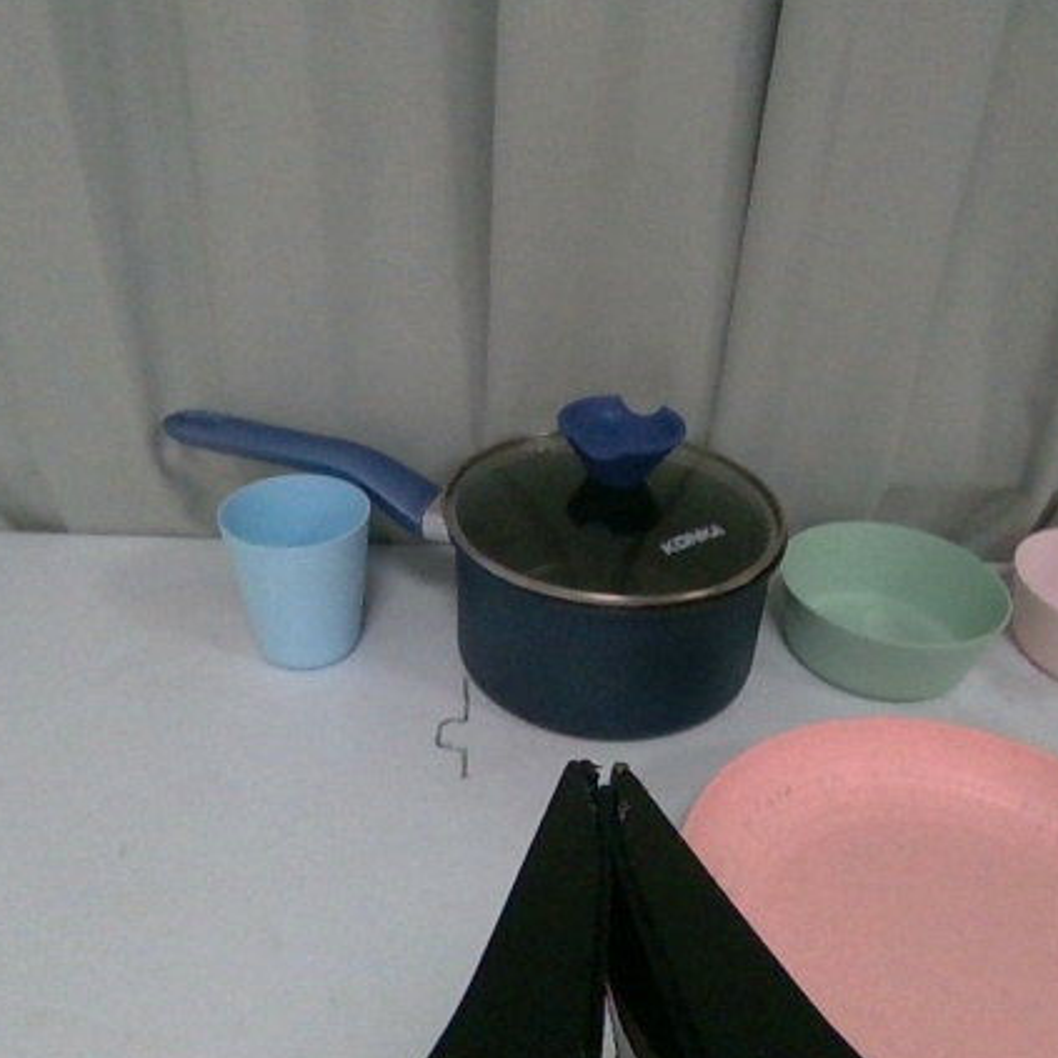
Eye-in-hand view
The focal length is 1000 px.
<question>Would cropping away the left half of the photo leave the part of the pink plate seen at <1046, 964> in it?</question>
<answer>Yes.</answer>
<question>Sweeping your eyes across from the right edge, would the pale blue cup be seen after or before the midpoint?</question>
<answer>After.</answer>
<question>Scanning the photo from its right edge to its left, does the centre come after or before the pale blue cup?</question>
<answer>Before.</answer>
